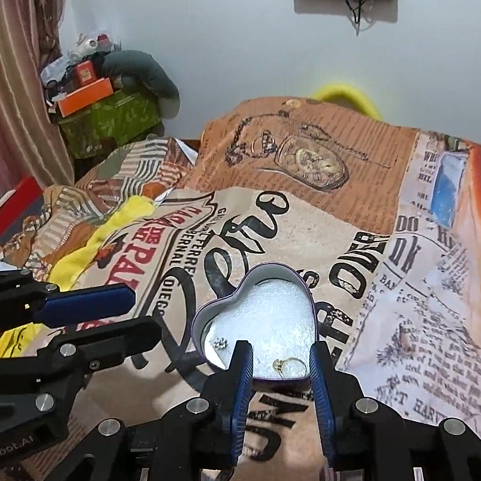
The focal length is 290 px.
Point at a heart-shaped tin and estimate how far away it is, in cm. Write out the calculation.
Position in the image: (268, 310)
Edge pixels: (203, 305), (317, 333)
Apparent size = sqrt((317 - 203)^2 + (333 - 305)^2) = 117 px
Physical size ≈ 9.3 cm
Distance from the camera = focal length * physical size / apparent size = 290 * 9.3 / 117 = 23.1 cm
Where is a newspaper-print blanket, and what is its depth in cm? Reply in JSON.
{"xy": [433, 258], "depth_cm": 30.9}
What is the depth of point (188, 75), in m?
1.191
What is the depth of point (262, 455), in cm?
16.1
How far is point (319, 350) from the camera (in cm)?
11.1
